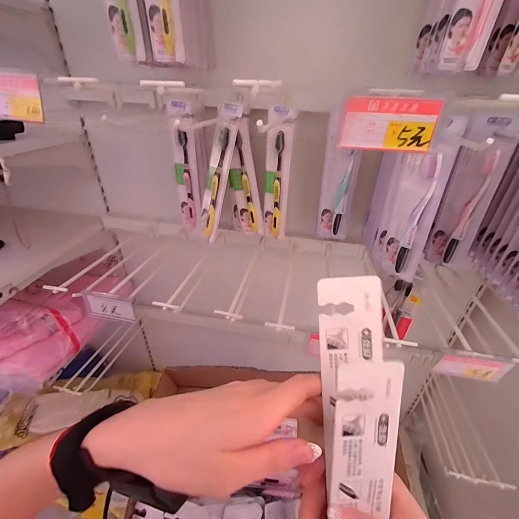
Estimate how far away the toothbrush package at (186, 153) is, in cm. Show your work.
Edge pixels: (178, 96), (195, 227)
True size ≈ 23.8 cm
Size in pixels = √((195 − 178)² + (227 − 96)²) = 132 px
Focal length ≈ 280 px
Distance from the camera = focal length × true size / size in pixels = 280 × 23.8 / 132 = 50.5 cm
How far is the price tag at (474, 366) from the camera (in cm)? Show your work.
Edge pixels: (437, 362), (508, 372)
True size ≈ 8.9 cm
Size in pixels = √((508 − 437)² + (372 − 362)²) = 72 px
Distance from the camera = focal length × true size / size in pixels = 280 × 8.9 / 72 = 34.6 cm
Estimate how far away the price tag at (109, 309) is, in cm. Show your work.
Edge pixels: (84, 302), (134, 310)
True size ≈ 7.4 cm
Size in pixels = √((134 − 84)² + (310 − 302)²) = 51 px
Distance from the camera = focal length × true size / size in pixels = 280 × 7.4 / 51 = 40.6 cm
